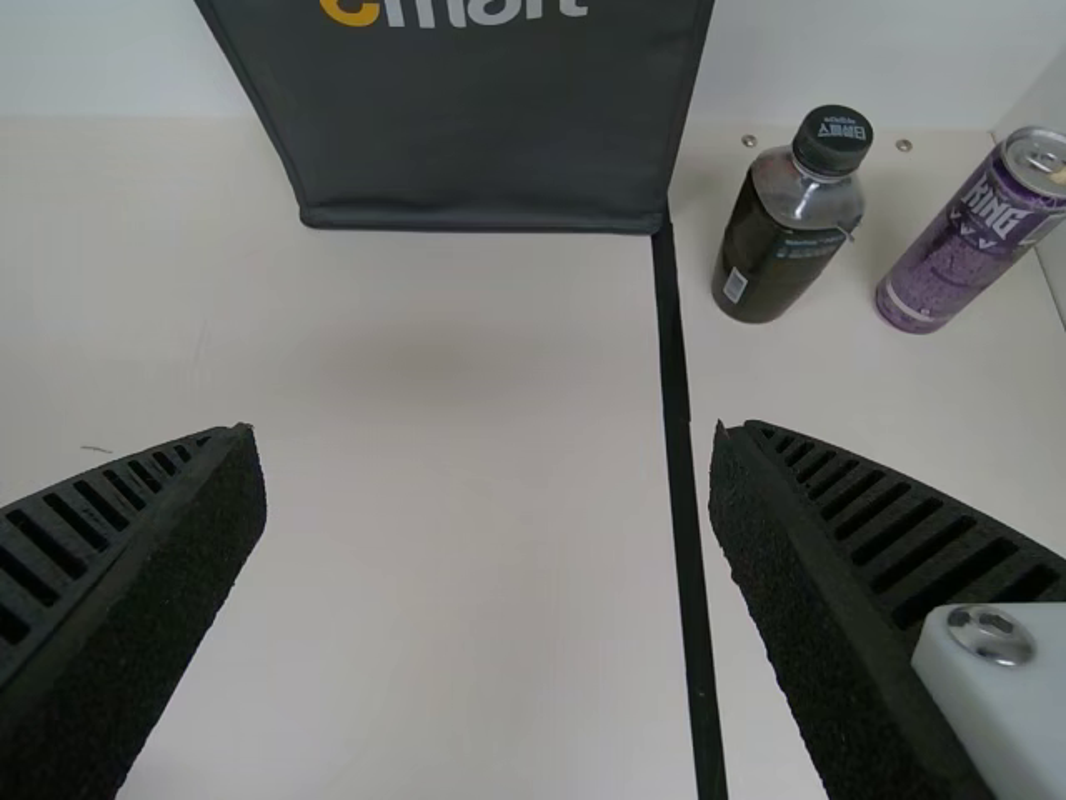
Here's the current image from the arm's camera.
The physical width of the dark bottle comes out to 7.2 centimeters.
